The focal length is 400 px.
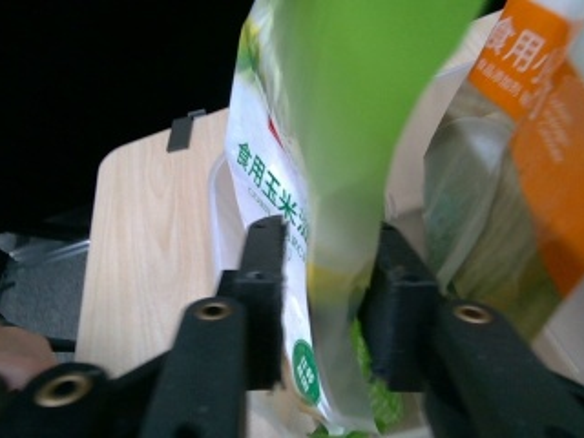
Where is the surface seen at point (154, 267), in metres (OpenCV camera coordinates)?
(-0.103, 0.036, 0.293)

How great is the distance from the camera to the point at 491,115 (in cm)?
17.3

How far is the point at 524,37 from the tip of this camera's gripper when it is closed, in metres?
0.126

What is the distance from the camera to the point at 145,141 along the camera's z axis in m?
0.388

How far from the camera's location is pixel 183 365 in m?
0.058

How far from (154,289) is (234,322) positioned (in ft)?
0.768

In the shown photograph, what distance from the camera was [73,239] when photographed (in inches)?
47.76

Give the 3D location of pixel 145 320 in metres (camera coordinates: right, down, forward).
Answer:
(-0.101, 0.069, 0.267)

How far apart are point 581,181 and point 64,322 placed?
1201 millimetres

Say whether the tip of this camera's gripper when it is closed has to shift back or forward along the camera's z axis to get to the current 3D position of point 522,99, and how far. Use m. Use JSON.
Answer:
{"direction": "forward", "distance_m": 0.048}

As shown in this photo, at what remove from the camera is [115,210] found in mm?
339

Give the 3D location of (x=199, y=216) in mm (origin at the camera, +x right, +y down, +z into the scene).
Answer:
(-73, -2, 312)

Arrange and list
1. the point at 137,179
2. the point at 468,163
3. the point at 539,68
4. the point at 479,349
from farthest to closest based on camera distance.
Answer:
the point at 137,179 → the point at 468,163 → the point at 539,68 → the point at 479,349

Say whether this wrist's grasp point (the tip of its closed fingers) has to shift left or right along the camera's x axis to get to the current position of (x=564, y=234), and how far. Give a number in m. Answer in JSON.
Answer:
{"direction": "right", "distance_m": 0.066}

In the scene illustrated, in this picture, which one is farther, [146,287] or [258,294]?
[146,287]

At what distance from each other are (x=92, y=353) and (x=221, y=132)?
8.40 inches

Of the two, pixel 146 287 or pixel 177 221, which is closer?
pixel 146 287

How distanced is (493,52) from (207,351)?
17.5cm

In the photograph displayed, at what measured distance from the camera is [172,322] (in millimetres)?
261

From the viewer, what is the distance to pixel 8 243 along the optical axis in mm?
1238

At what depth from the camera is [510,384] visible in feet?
0.184

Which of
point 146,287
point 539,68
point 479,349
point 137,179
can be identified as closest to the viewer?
point 479,349

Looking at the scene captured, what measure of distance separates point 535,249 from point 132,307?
25.0 centimetres

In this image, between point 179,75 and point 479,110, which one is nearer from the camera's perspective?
point 479,110

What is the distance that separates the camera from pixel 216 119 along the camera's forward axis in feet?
1.253

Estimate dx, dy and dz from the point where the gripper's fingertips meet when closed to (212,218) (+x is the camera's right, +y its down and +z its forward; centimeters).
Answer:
(-4.3, -0.9, 7.2)

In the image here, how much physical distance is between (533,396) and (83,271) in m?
1.269
